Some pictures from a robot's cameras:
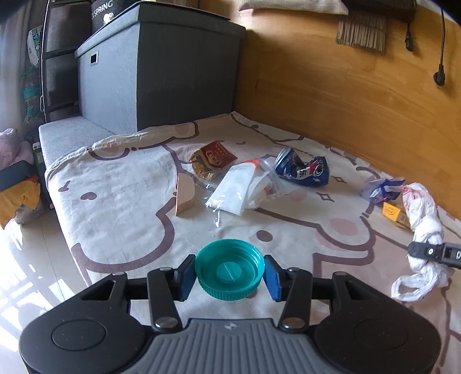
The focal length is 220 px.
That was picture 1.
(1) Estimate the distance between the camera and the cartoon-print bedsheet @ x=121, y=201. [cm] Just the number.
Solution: 27.9
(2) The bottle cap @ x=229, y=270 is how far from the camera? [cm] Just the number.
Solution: 14.1
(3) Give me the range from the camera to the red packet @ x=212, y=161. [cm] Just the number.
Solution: 36.4
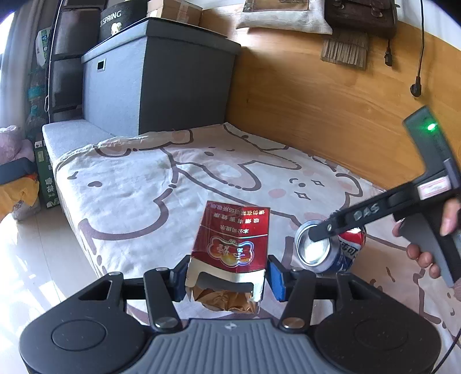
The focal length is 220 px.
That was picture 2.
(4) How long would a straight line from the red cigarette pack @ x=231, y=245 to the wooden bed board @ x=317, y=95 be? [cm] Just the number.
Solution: 59.9
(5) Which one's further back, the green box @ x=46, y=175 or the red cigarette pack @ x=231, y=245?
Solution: green box
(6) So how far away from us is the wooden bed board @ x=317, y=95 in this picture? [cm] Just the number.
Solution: 53.6
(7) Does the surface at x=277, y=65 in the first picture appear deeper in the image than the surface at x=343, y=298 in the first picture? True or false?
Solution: true
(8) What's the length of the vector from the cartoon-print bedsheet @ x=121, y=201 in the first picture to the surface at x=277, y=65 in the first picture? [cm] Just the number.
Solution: 57.0
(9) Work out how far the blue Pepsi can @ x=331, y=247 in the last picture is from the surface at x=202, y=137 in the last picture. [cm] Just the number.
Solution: 53.9
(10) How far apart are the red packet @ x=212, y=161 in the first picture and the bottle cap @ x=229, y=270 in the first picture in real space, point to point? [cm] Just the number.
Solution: 25.7
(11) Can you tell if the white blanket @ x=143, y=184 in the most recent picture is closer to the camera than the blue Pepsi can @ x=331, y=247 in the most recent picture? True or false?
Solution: false
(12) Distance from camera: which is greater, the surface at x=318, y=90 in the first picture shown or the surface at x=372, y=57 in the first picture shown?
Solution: surface at x=318, y=90 in the first picture shown
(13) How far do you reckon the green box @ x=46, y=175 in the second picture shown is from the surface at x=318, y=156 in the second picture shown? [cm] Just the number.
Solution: 142.8
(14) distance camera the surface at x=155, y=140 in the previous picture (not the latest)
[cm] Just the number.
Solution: 47.2
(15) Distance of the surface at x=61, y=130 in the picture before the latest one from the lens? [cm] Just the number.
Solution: 60.9
